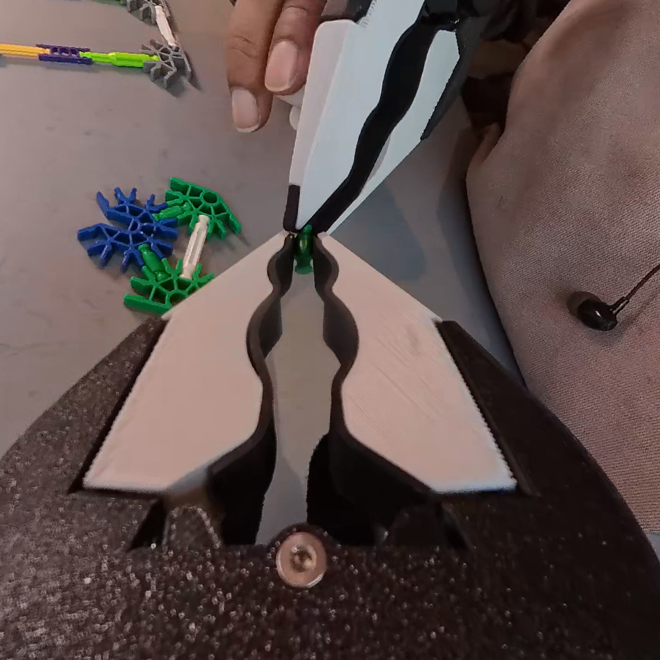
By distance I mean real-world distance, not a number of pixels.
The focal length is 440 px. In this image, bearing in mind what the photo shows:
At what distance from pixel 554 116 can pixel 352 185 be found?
0.141m

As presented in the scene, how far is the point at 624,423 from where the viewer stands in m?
0.193

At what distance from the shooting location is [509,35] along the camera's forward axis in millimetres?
327

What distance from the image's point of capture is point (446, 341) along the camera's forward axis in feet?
0.306

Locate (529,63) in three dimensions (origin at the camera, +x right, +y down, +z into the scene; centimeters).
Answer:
(12.1, -16.3, 25.2)

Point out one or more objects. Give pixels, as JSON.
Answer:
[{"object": "rod-and-connector chain", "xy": [65, 55]}]

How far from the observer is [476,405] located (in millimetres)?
80

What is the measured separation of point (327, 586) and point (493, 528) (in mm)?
25

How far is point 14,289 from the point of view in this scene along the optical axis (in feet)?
0.484

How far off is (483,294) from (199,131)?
6.90 inches

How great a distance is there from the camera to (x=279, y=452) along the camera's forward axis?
0.545 feet

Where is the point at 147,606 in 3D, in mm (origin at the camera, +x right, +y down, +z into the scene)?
(-20, 30, 51)

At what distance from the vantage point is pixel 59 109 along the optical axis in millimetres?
180

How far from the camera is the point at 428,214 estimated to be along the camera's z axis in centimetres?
25.4

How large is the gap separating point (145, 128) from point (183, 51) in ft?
0.187
